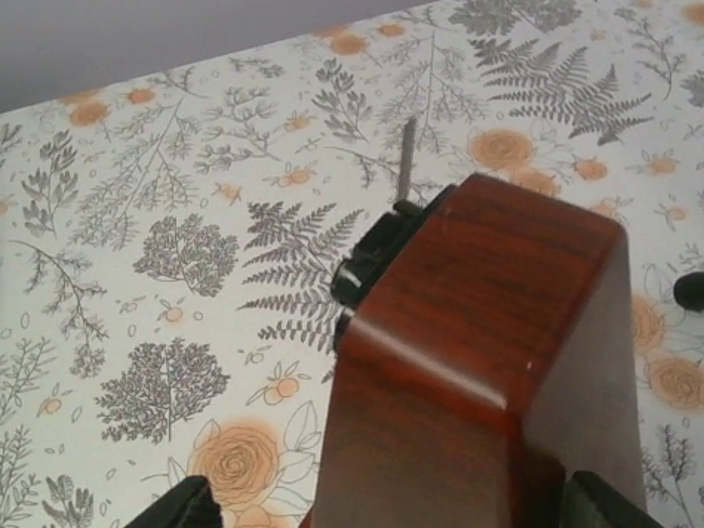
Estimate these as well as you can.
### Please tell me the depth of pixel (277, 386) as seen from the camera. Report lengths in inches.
12.0

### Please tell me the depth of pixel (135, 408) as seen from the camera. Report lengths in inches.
12.1

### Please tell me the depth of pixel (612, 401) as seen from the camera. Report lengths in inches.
3.9

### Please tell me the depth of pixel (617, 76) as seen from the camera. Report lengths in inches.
17.7

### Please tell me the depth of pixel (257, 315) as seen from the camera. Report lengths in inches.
13.3

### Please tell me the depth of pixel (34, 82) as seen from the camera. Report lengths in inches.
21.7

